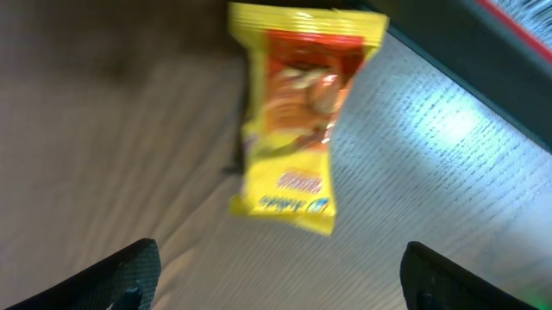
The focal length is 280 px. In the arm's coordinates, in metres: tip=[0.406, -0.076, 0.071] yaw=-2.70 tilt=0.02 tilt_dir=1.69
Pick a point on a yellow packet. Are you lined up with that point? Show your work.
Yellow packet: at (309, 46)
Spot straight below the gripper: (277, 174)
Error right in the picture ≈ 0.013 m
Error up in the picture ≈ 0.060 m
Picture right, in the arm's axes = (cos(yaw), sin(yaw)) = (cos(-2.70), sin(-2.70)) = (-0.904, -0.427)
Picture up, in the arm's axes = (-sin(yaw), cos(yaw)) = (0.427, -0.904)
Move = error right × picture right + error up × picture up = 0.013 × (-0.904, -0.427) + 0.060 × (0.427, -0.904) = (0.014, -0.060) m
Target = tip + move = (0.406, -0.076) + (0.014, -0.060) = (0.420, -0.136) m
Distance to move = √(0.014² + (-0.060)²) = 0.062 m
Lined up (within 0.02 m)? 0.062 ≥ 0.02, so no
